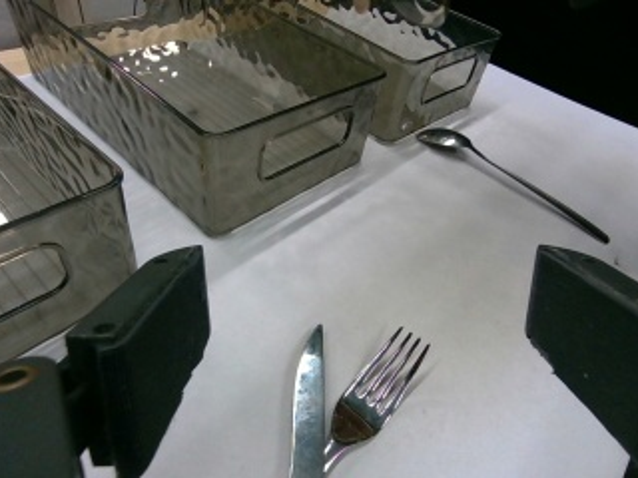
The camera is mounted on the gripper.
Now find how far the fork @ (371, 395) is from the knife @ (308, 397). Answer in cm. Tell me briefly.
Going straight from the knife @ (308, 397) to the fork @ (371, 395) covers 3.2 centimetres.
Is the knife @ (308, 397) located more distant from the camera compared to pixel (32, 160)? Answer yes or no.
no
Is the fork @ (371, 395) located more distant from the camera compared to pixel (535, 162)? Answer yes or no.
no
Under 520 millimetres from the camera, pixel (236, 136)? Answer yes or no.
yes
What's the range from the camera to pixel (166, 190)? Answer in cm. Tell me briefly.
Pixel (166, 190) sits 28.4 centimetres from the camera.
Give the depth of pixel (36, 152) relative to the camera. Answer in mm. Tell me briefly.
Seen from the camera, pixel (36, 152) lies at a depth of 264 millimetres.
